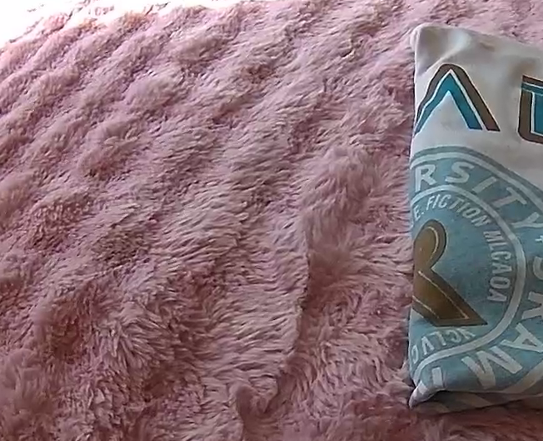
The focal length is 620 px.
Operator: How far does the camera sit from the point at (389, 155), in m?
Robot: 0.436 metres
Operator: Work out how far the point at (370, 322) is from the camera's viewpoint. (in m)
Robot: 0.328 metres
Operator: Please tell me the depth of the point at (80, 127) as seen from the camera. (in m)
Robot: 0.546 metres
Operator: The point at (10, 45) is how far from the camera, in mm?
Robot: 741 millimetres
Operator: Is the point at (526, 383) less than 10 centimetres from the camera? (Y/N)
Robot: N
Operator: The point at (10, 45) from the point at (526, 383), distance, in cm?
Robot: 73.5 centimetres
